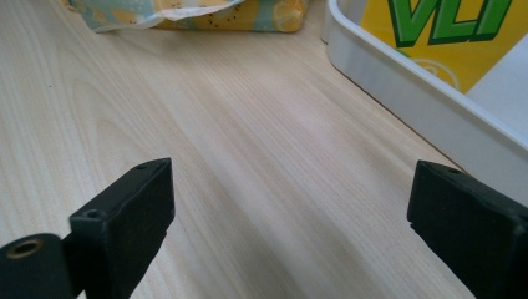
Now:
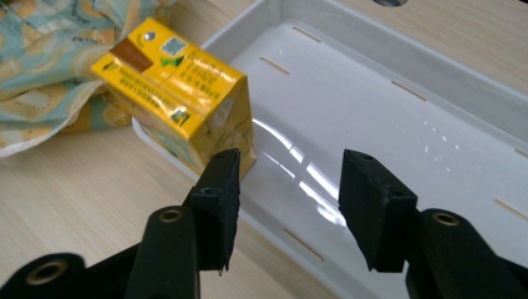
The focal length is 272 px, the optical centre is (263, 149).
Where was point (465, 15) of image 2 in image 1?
out of view
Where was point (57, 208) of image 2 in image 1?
[206, 104]
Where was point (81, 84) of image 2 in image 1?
out of view
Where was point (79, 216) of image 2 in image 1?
[230, 116]
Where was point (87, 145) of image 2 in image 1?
[243, 46]
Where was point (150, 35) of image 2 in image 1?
out of view
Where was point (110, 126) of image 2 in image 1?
[275, 27]
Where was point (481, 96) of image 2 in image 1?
out of view
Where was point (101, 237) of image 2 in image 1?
[257, 145]
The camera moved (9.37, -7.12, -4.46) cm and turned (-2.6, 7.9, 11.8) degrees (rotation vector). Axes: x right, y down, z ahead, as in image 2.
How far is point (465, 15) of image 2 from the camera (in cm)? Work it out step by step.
Same point in image 1: out of view, so can't triangulate
Depth by eye ~ 29.8 cm
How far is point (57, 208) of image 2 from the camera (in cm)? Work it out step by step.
Same point in image 1: (206, 104)
Lens distortion: small
Corrected for the turn = (206, 104) rotated by (2.6, -7.9, -11.8) degrees = (155, 106)
Disparity in y = 106 - 208 = -102 px
Pixels from centre = 106 - 149 = -43 px
Depth = (focal length * move down - pixels from centre * move ahead) / disparity = (272 * (-7.12) - (-43) * (-4.46)) / (-102) = (-1936.64 - 191.78) / (-102) = -2128.42 / (-102) = 20.9 cm
